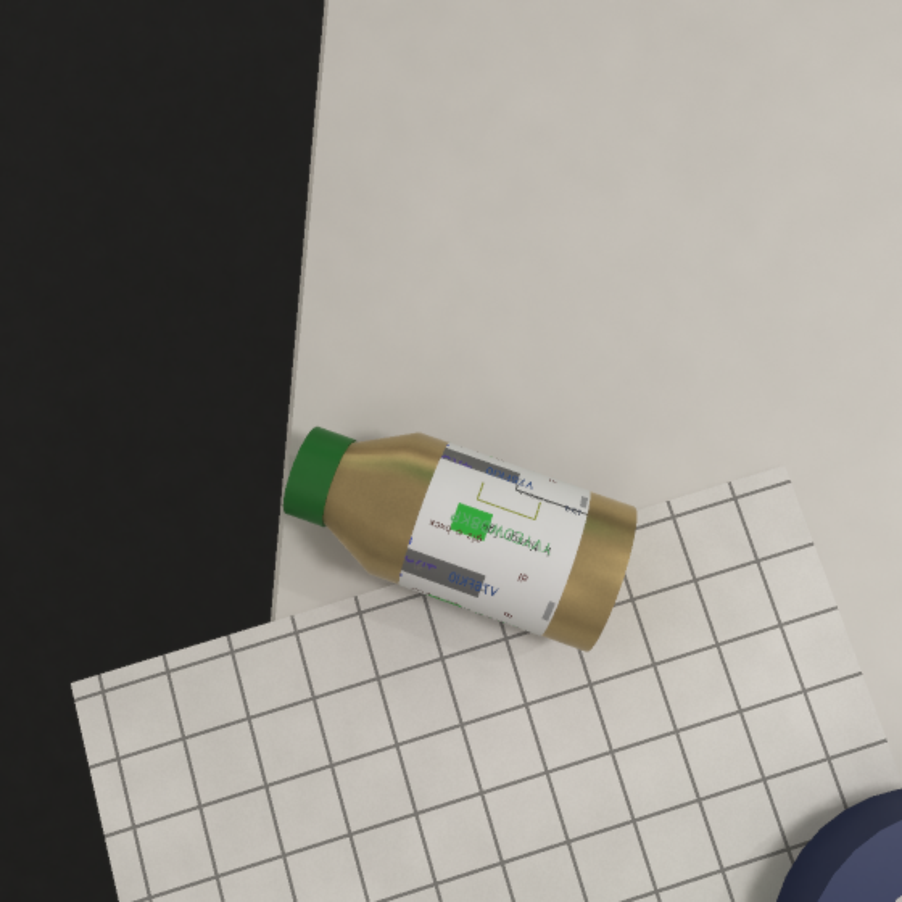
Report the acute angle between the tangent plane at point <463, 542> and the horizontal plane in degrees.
14
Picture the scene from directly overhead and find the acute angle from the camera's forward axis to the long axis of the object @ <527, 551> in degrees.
66
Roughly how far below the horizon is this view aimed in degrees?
81
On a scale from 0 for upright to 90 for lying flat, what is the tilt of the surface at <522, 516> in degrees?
72
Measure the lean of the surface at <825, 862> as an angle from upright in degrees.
0
